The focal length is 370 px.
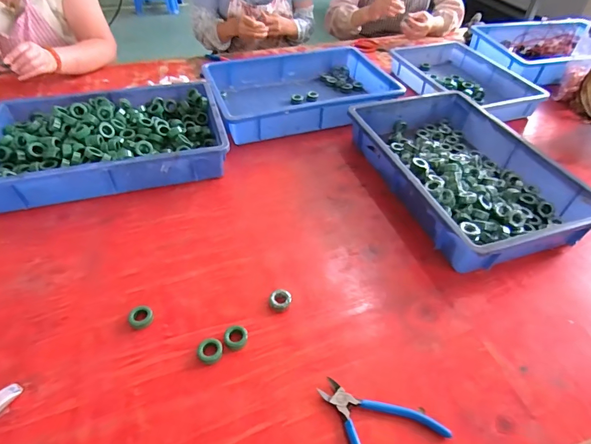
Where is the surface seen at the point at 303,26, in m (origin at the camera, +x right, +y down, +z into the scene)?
(0.030, -0.721, 1.370)

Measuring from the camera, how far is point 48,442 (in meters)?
0.407

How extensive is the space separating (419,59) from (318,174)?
662 millimetres

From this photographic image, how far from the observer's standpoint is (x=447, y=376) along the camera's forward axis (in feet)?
1.579

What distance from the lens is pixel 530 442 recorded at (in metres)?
0.426

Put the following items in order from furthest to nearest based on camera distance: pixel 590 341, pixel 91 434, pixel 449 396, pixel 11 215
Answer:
pixel 11 215 → pixel 590 341 → pixel 449 396 → pixel 91 434

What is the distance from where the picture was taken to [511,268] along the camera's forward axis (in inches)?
23.62

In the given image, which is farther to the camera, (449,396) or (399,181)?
(399,181)

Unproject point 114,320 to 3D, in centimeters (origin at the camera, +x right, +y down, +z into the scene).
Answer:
(-24.9, 13.5, 51.0)

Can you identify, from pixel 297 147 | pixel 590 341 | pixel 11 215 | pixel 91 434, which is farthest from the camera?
pixel 297 147

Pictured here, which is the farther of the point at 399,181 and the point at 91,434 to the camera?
the point at 399,181

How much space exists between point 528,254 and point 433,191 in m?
0.189

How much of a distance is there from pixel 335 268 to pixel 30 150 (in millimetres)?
599

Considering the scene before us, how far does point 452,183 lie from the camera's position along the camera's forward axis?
0.640 meters

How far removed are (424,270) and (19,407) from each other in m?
0.570

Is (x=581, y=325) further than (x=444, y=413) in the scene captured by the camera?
Yes

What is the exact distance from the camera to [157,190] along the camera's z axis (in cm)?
71.0

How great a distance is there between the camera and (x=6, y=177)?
61.0cm

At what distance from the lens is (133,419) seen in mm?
425

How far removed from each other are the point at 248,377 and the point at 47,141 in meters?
0.582

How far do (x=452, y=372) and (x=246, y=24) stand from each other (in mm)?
1153

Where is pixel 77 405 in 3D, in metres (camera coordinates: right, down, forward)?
(-0.254, 0.214, 0.432)

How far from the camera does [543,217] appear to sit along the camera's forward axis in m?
0.677
